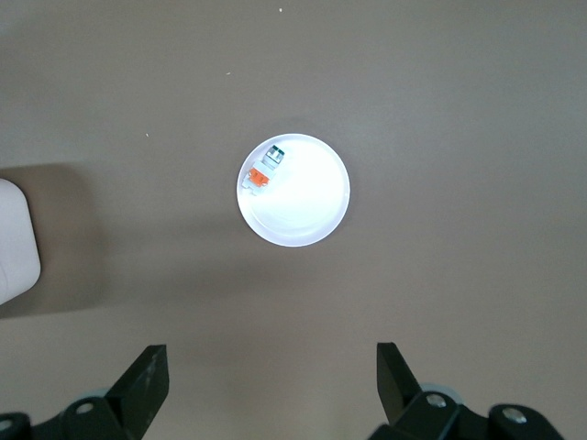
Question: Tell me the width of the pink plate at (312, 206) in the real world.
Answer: Approximately 18.5cm.

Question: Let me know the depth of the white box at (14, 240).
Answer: Looks like 54.3cm.

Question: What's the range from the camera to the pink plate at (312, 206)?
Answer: Maybe 60.0cm.

